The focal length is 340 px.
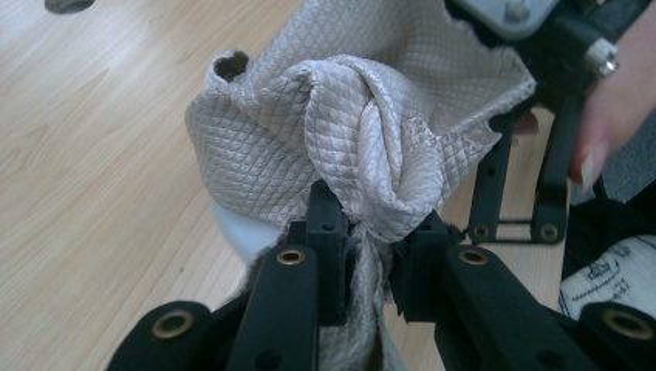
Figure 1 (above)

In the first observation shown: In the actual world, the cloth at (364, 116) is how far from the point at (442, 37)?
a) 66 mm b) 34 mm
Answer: b) 34 mm
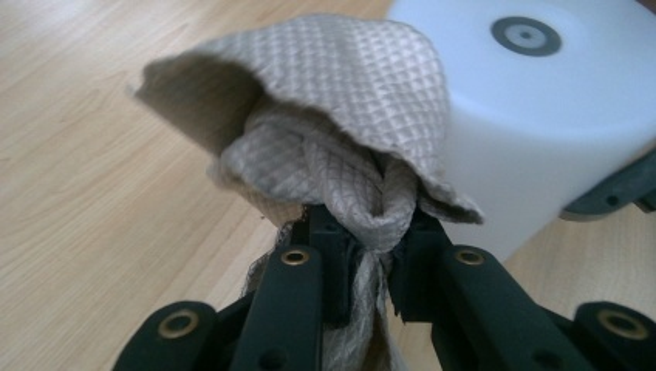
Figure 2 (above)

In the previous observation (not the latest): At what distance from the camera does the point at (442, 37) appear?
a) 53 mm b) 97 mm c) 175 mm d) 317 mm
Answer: b) 97 mm
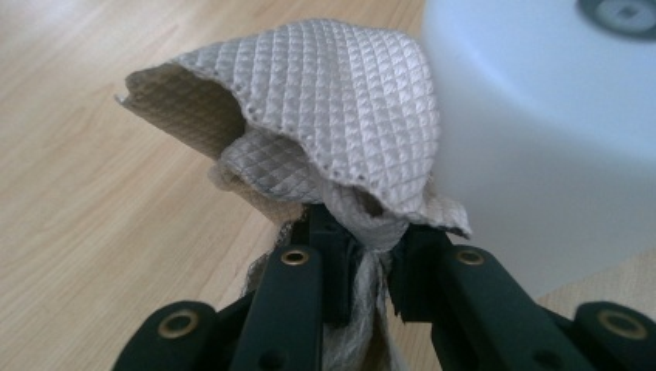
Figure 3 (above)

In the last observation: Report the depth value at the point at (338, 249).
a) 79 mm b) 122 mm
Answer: a) 79 mm
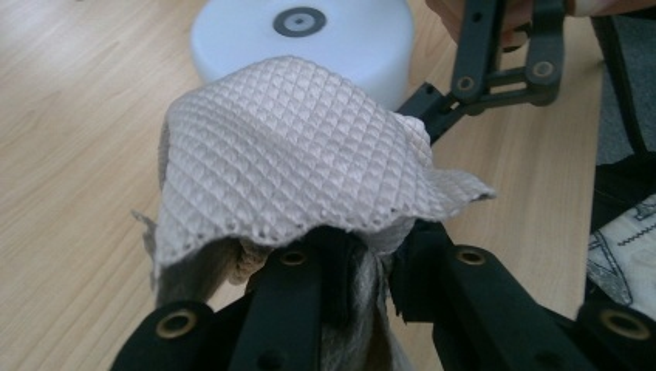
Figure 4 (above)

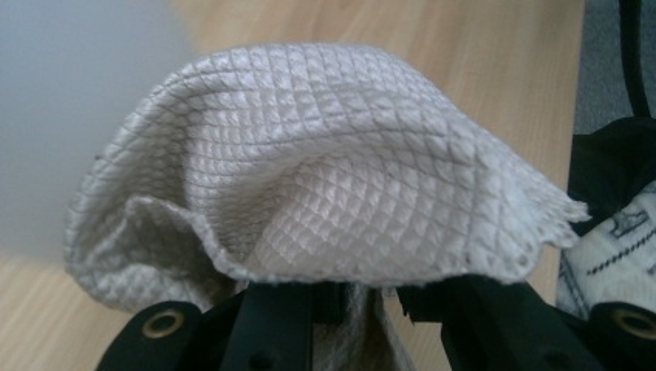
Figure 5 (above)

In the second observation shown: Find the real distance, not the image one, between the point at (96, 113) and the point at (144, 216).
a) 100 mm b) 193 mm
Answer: a) 100 mm
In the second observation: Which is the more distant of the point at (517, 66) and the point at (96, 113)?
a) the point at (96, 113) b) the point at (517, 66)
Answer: a) the point at (96, 113)
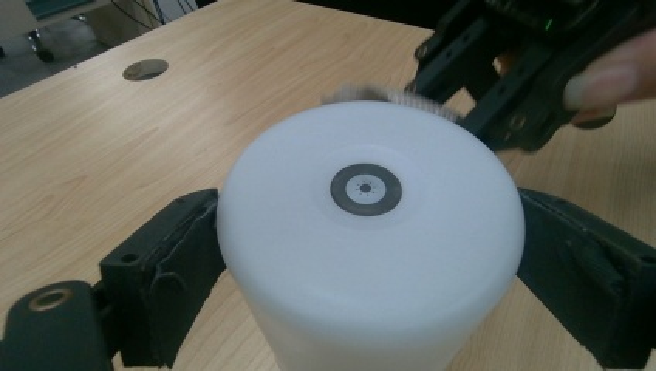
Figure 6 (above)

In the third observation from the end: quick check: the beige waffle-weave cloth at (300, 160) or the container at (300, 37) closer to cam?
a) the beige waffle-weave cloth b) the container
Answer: a) the beige waffle-weave cloth
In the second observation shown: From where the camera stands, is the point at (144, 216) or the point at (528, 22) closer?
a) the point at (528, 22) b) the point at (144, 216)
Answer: a) the point at (528, 22)
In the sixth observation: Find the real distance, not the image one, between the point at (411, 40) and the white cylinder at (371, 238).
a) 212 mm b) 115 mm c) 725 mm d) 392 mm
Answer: d) 392 mm
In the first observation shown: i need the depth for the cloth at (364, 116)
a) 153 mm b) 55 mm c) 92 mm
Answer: c) 92 mm
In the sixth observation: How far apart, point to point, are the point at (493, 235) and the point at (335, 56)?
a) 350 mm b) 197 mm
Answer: a) 350 mm
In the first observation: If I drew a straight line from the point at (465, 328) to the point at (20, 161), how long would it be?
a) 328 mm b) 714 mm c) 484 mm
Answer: a) 328 mm
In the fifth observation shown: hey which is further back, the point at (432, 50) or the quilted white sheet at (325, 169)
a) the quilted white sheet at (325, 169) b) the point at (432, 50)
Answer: b) the point at (432, 50)
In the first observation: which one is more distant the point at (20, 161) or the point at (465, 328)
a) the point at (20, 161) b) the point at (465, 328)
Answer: a) the point at (20, 161)
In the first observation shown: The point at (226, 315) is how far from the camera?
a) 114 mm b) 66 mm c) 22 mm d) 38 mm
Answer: b) 66 mm
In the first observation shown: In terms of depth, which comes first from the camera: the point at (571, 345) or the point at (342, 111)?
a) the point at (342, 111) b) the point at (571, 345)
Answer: b) the point at (571, 345)
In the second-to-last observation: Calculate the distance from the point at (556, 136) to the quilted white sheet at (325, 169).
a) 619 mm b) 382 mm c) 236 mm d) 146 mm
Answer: d) 146 mm
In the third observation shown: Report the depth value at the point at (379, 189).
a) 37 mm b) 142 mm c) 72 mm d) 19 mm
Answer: c) 72 mm
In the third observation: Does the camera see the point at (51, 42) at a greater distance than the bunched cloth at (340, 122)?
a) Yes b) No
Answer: a) Yes
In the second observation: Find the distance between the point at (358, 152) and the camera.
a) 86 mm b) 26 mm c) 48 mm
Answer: a) 86 mm
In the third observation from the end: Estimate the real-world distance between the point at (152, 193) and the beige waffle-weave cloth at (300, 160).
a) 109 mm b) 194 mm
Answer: b) 194 mm
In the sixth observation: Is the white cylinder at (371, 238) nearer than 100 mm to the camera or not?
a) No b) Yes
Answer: b) Yes
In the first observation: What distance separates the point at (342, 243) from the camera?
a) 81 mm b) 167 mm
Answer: a) 81 mm
